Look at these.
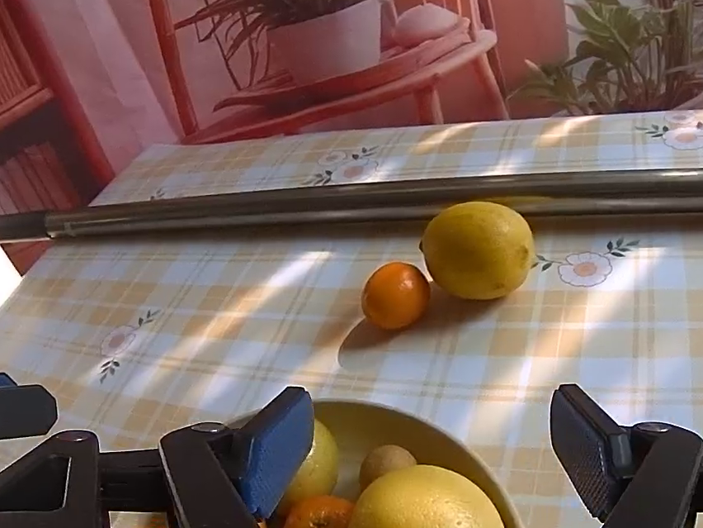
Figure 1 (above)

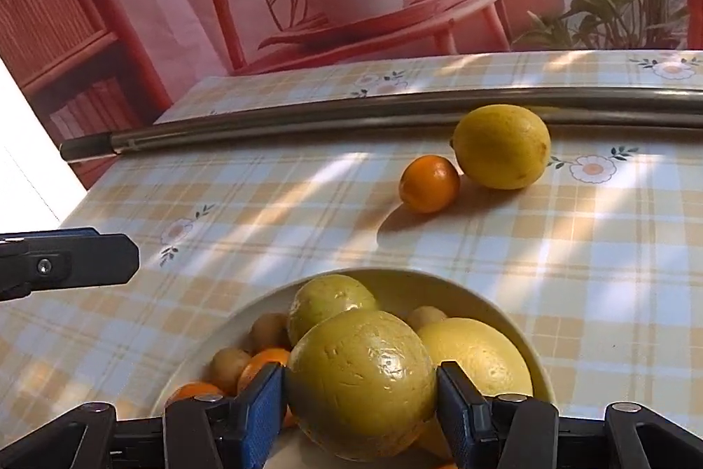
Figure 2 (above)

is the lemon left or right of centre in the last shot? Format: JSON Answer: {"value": "right"}
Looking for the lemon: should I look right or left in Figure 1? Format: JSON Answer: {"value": "right"}
